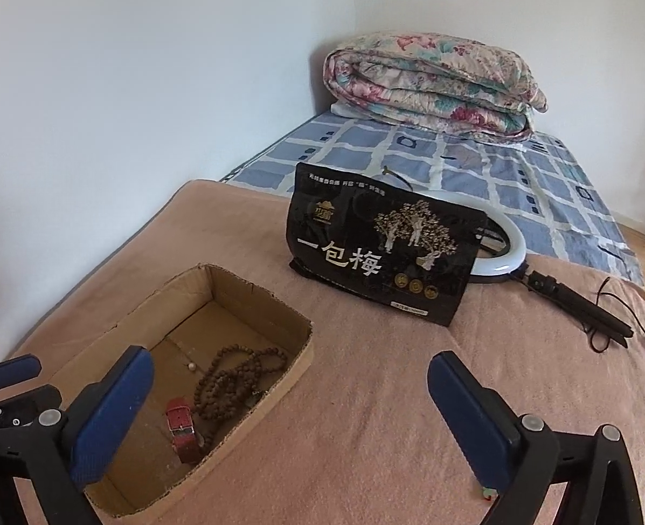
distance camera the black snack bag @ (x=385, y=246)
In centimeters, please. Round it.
About 39 cm
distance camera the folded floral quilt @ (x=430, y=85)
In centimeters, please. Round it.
About 91 cm
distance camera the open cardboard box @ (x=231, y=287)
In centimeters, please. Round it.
About 37 cm
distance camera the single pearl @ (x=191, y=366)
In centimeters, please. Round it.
About 33 cm
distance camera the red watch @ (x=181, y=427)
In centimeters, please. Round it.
About 23 cm
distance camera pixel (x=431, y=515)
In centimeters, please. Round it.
About 22 cm
